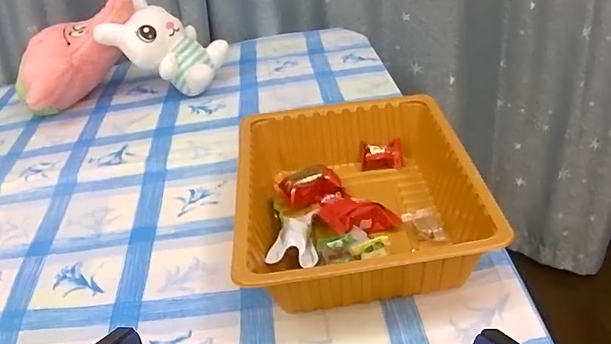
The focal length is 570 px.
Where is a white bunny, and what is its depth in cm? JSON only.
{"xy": [155, 39], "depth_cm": 77.3}
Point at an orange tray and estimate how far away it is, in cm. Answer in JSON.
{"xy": [437, 176], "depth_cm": 56.4}
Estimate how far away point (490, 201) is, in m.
0.45
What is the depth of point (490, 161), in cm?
137.0
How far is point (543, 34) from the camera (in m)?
1.16
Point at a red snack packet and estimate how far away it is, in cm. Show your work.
Location: (307, 186)
Edges: (283, 194), (337, 176)
Size in the image = sqrt((337 - 283)**2 + (194 - 176)**2) = 57 px
Physical size ~ 5.6 cm
Depth = focal length * physical size / size in the image = 570 * 5.6 / 57 = 56.0 cm
